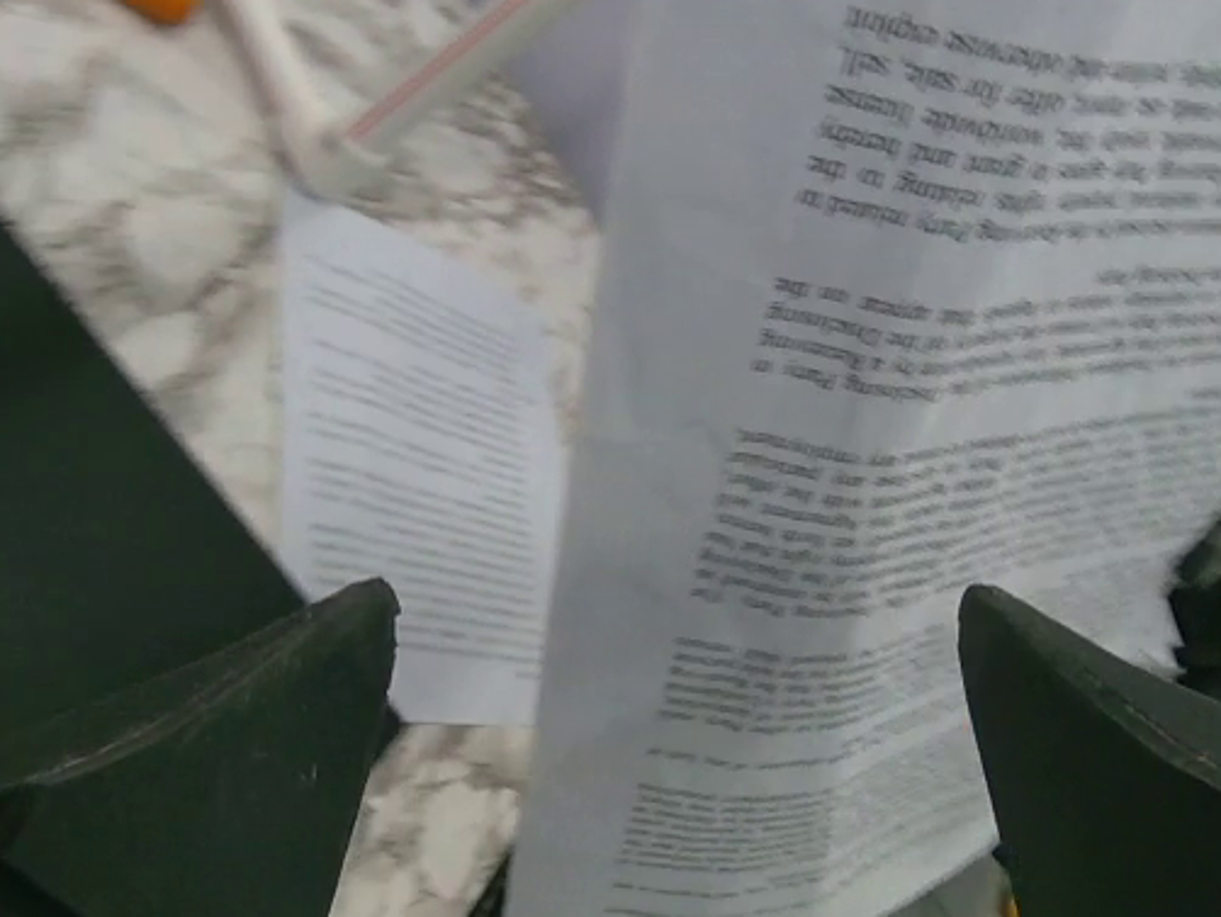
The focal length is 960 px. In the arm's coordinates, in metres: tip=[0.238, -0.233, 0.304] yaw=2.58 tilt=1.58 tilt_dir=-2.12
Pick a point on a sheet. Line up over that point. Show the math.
Sheet: pixel (421, 441)
Spot straight below the gripper: left of the picture
Gap right in the picture ≈ 0.118 m
Gap up in the picture ≈ 0.286 m
Picture right, in the arm's axes = (cos(yaw), sin(yaw)) = (cos(2.58), sin(2.58)) = (-0.846, 0.533)
Picture up, in the arm's axes = (-sin(yaw), cos(yaw)) = (-0.533, -0.846)
Move = gap right * picture right + gap up * picture up = 0.118 * (-0.846, 0.533) + 0.286 * (-0.533, -0.846) = (-0.252, -0.179) m
New position = tip + move = (0.238, -0.233) + (-0.252, -0.179) = (-0.014, -0.412) m
Distance to move = sqrt((-0.252)^2 + (-0.179)^2) = 0.309 m
Lined up already (within 0.02 m)? 0.309 >= 0.02, so no
